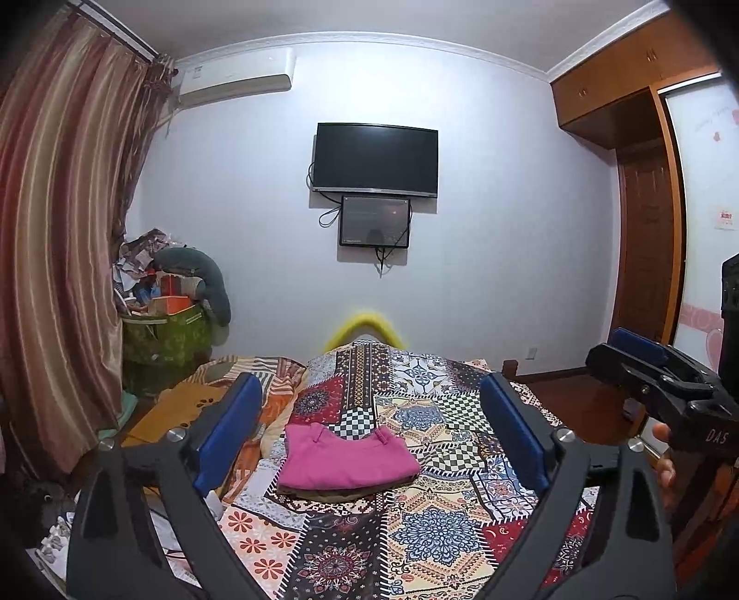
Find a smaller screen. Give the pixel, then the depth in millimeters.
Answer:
(374,221), 1568 millimeters

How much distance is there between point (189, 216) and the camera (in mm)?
1545

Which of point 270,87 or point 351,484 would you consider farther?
point 270,87

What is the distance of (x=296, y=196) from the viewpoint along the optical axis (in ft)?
5.206

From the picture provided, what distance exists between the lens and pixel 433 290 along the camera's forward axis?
5.704 feet

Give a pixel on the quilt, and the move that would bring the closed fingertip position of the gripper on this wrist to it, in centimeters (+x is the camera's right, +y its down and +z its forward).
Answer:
[415,531], offset (6.6, 30.8, 17.6)

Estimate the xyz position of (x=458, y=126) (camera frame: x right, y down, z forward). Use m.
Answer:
(0.575, -1.113, 1.551)

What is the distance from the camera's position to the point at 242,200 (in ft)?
5.129

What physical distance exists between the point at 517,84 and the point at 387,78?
1.025 meters

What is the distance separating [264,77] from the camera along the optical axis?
1293 mm

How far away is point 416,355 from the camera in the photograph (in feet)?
3.268

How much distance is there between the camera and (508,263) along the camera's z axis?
173.6cm

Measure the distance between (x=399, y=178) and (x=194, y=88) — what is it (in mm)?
1581

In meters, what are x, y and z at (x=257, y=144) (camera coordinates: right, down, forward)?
(-0.715, -0.964, 1.507)

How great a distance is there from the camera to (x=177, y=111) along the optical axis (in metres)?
1.390

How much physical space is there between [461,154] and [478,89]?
23.23 inches

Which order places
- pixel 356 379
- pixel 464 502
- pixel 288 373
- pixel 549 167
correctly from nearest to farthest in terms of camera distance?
1. pixel 464 502
2. pixel 356 379
3. pixel 288 373
4. pixel 549 167

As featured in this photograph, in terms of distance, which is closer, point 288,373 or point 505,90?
point 288,373

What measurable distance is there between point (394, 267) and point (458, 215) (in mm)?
522
